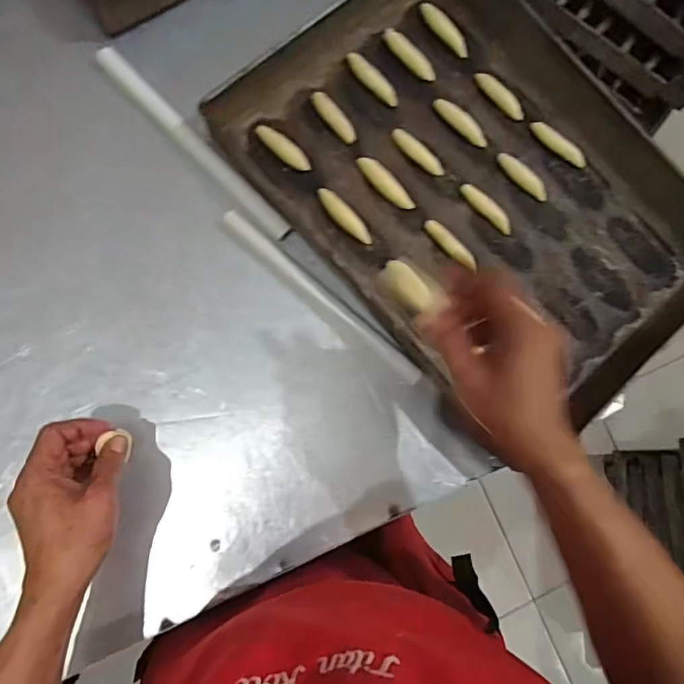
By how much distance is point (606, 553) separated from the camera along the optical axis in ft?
1.19

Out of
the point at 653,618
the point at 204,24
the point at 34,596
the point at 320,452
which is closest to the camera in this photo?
the point at 653,618

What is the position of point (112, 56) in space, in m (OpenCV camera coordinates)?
(-0.252, -0.314, 0.583)

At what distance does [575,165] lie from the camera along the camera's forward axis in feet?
2.06

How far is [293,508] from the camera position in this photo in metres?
0.55

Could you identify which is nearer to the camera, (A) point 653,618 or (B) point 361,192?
(A) point 653,618

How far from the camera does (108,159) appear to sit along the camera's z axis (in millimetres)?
584

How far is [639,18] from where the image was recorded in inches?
43.87

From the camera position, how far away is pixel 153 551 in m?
0.53

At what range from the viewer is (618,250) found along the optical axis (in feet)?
2.09

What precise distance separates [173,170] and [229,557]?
41.2 centimetres

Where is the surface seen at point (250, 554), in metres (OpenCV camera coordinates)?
(-0.093, 0.214, 0.536)

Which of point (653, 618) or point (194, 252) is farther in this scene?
point (194, 252)

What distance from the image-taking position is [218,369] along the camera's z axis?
565 mm

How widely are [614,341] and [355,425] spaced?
12.50 inches

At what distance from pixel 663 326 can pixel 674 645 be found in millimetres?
337

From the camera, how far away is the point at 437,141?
0.62 m

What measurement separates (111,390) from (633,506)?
1268 mm

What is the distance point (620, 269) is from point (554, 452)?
35.3cm

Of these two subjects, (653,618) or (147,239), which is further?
(147,239)

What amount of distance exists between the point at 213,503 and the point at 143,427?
0.11 metres

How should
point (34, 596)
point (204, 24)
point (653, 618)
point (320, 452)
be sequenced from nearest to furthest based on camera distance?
point (653, 618)
point (34, 596)
point (320, 452)
point (204, 24)

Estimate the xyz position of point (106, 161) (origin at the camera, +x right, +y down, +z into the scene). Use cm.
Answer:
(-25.8, -19.8, 58.3)
